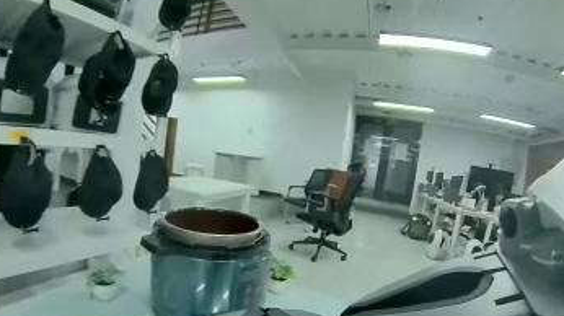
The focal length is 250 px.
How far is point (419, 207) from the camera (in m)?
4.637
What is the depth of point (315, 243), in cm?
293.9
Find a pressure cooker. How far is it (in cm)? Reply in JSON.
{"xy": [211, 254], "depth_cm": 40.3}
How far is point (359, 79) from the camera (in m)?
4.399
